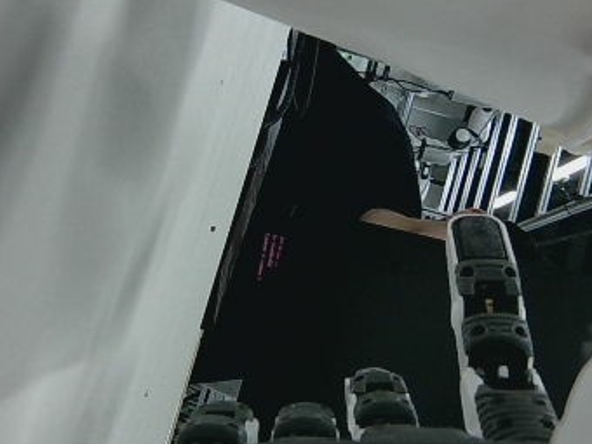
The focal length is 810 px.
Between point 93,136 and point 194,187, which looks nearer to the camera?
point 93,136

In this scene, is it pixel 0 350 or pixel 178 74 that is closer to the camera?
pixel 0 350

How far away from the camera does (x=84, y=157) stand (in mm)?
176

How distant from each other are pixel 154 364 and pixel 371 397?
17.4cm

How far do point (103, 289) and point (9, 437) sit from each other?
0.055 m

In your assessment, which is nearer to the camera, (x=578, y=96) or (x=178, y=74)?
(x=578, y=96)

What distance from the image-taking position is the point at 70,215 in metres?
0.178

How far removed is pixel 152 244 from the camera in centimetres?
27.5

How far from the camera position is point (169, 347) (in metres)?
0.379

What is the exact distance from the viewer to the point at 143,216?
0.814ft

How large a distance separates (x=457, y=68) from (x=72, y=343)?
0.389ft

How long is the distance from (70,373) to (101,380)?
0.132ft

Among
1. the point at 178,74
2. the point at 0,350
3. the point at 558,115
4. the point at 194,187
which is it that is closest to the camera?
the point at 0,350

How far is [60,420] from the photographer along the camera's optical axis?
22.0 centimetres

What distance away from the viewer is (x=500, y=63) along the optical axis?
17.9 centimetres

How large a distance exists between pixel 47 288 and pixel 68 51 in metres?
0.055

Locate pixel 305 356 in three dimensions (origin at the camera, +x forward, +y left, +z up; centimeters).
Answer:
(70.5, -0.9, -11.7)

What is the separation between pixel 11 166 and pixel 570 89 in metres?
0.117

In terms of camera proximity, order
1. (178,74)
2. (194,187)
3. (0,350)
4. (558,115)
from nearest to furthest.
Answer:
(0,350) < (558,115) < (178,74) < (194,187)

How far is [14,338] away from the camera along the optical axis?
0.541 ft

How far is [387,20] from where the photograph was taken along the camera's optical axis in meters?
0.181

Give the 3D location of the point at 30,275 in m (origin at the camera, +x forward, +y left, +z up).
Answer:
(0.164, 0.053, -0.011)

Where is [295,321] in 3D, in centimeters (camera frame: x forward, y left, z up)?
(71.6, 0.1, -8.8)
